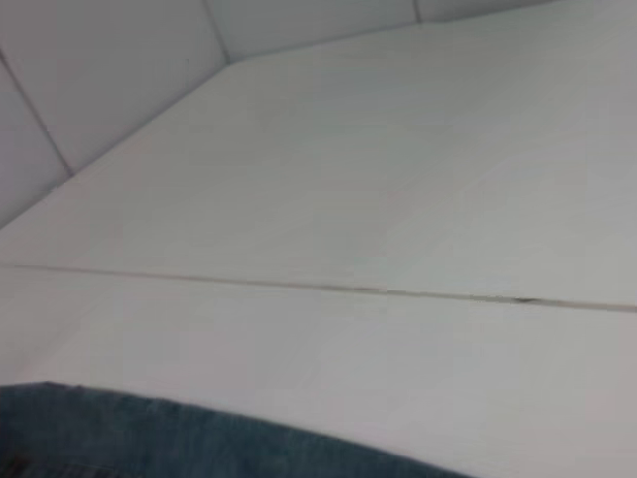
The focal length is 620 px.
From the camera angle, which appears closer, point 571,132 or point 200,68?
point 571,132

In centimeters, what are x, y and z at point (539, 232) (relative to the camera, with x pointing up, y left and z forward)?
(0.4, -14.5, 41.0)

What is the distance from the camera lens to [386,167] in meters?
0.563

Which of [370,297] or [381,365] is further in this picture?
[370,297]

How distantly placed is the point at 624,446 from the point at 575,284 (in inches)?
4.43

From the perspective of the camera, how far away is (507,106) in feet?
1.907

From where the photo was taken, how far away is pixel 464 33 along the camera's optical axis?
2.620 feet

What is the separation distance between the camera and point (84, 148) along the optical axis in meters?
0.882

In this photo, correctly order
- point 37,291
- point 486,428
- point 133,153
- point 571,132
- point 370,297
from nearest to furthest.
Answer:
point 486,428 < point 370,297 < point 571,132 < point 37,291 < point 133,153

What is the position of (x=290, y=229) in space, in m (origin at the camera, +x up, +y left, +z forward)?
(0.008, 0.024, 0.531)

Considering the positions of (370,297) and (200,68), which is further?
(200,68)

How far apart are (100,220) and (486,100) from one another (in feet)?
1.414

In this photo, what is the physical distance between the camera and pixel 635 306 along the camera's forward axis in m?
0.330

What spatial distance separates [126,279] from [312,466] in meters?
0.313

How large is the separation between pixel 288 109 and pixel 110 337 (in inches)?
15.89

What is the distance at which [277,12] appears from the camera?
0.970m

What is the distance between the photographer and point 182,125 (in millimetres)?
900

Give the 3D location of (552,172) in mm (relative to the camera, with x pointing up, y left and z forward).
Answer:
(49, -173, 464)

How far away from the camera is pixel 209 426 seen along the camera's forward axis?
35.4cm

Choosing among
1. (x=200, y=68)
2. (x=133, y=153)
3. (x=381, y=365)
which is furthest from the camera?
(x=200, y=68)

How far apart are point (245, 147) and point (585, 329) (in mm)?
492

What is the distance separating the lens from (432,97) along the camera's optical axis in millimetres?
661

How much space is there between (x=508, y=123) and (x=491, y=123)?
0.016 meters
